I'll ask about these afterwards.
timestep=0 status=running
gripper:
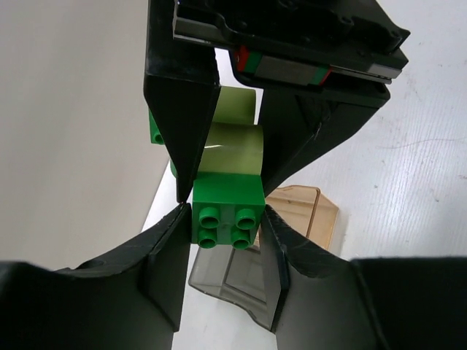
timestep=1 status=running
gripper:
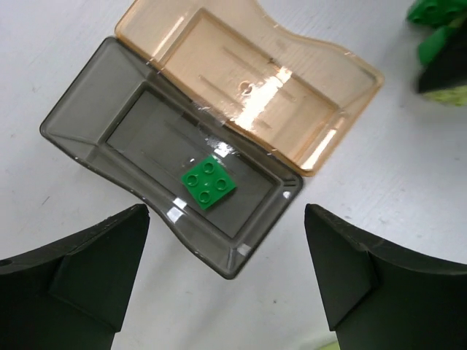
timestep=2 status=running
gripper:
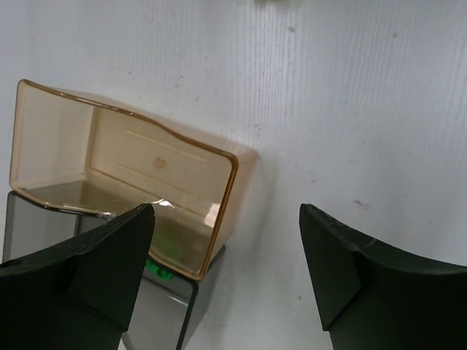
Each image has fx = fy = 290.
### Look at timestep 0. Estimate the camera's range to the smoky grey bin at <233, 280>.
The smoky grey bin at <233, 280> sits about 42.3 centimeters away.

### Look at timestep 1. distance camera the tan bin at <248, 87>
Estimated at 24.3 centimeters.

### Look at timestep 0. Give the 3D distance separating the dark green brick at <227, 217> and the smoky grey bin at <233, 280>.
Somewhere around 32.3 centimeters.

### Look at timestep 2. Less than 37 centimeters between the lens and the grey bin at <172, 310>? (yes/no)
yes

